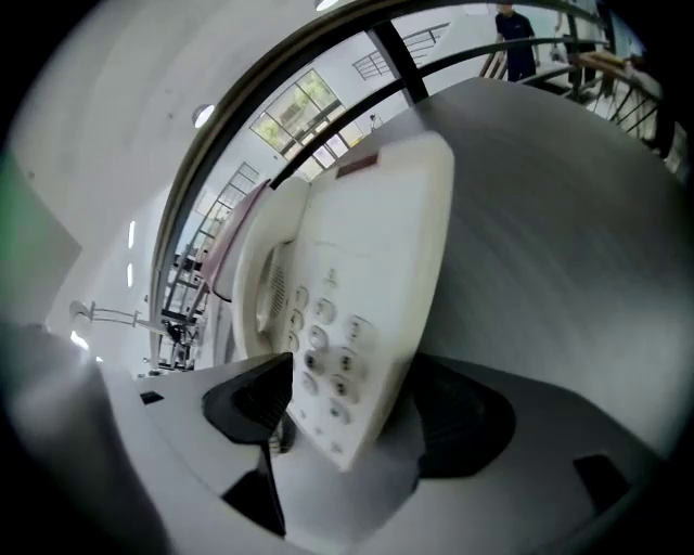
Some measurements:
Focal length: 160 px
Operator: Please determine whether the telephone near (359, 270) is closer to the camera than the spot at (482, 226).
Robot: yes
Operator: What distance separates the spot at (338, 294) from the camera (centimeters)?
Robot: ~8.7 cm
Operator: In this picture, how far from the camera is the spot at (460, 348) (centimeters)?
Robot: ~9.6 cm
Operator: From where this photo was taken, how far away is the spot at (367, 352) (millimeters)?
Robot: ~74 mm
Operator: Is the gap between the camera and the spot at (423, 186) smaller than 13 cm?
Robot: yes
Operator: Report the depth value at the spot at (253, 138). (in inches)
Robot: ~159.4 in
